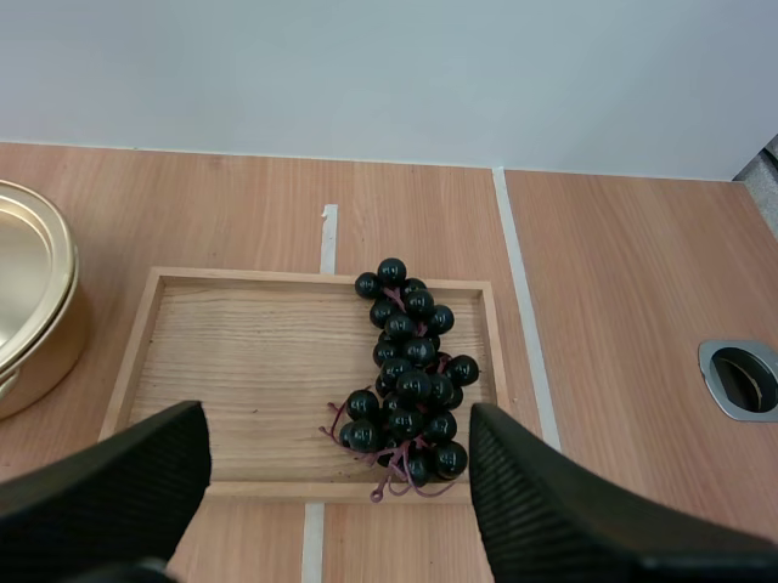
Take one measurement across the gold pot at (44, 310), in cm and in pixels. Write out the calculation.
Real size: about 13.0 cm
Edge pixels: (43, 198), (43, 395)
Size in the image = 395 - 198 = 197 px
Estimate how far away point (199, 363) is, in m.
0.333
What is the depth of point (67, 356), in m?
0.313
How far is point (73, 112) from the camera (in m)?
0.410
